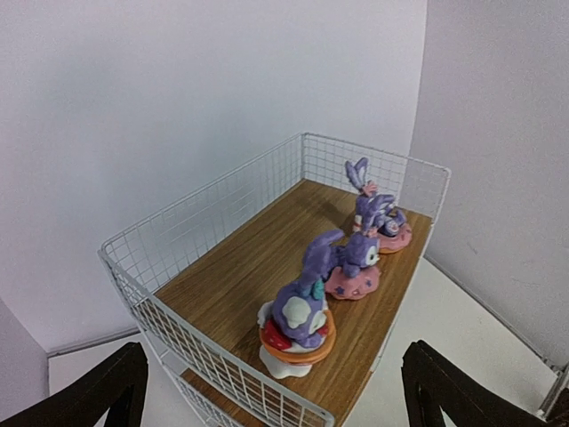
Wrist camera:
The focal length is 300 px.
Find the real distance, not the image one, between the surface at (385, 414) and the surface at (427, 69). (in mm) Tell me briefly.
~864 mm
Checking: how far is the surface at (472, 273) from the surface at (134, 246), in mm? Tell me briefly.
Estimated: 900 mm.
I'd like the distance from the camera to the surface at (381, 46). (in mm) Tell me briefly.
About 631 mm from the camera.
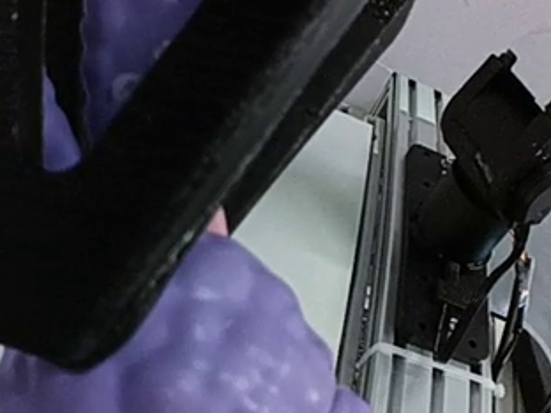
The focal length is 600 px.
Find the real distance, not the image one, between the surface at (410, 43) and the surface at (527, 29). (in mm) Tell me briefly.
~113 mm
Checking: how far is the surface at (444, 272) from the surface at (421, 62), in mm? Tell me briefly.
Estimated: 231 mm.
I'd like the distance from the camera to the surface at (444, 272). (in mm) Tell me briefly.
About 417 mm from the camera.
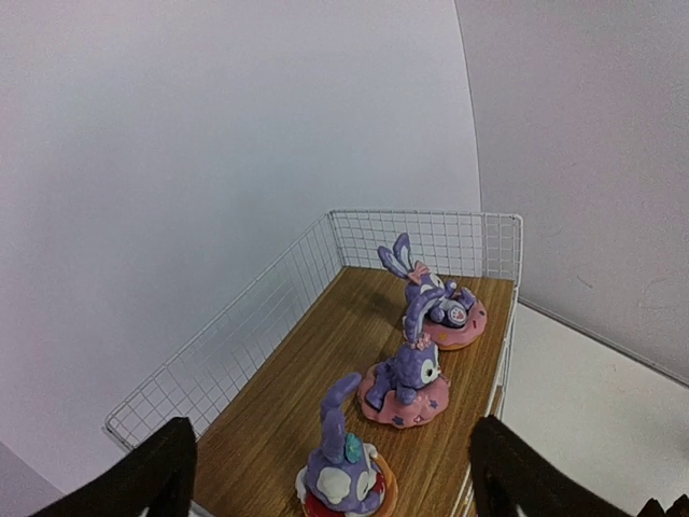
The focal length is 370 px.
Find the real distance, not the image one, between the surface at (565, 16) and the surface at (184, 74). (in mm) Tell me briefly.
~652 mm
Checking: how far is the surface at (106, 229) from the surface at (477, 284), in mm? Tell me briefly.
Estimated: 469 mm.
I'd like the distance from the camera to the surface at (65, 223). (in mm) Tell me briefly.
About 403 mm from the camera.
